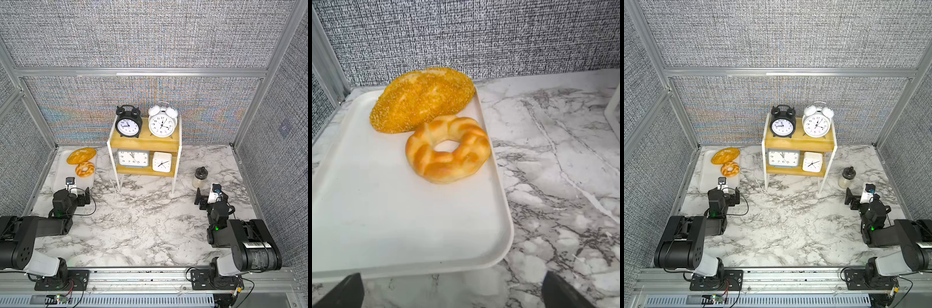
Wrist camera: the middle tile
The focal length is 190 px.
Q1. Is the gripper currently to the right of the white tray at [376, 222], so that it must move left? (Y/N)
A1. Y

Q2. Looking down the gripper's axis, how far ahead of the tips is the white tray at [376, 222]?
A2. Looks like 8.8 centimetres.

